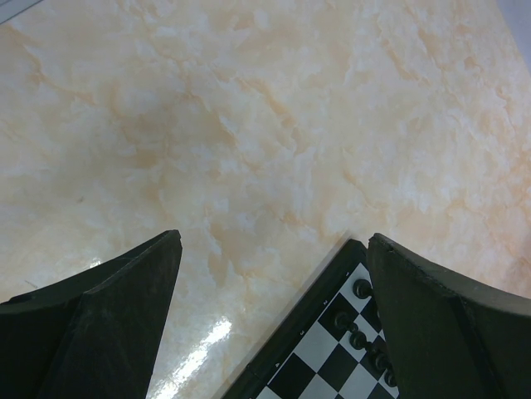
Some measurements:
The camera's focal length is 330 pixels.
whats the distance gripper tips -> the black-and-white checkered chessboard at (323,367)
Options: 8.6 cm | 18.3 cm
18.3 cm
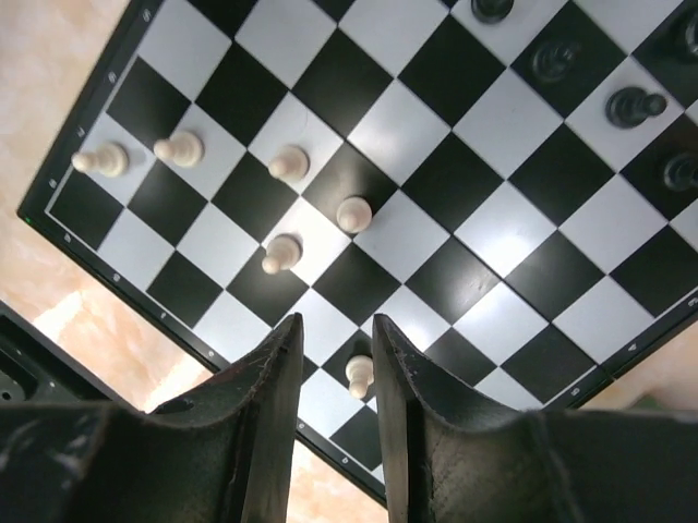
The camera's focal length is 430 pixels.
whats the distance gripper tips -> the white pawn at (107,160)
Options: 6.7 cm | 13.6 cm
13.6 cm
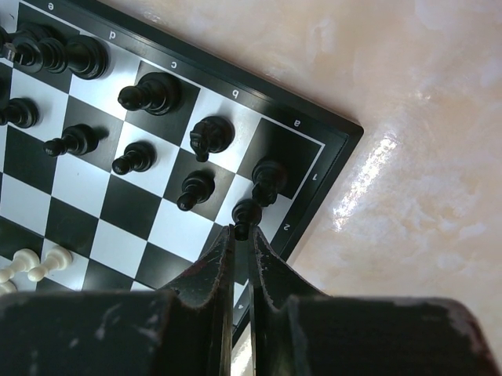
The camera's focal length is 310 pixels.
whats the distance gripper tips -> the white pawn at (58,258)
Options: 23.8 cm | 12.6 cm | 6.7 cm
12.6 cm
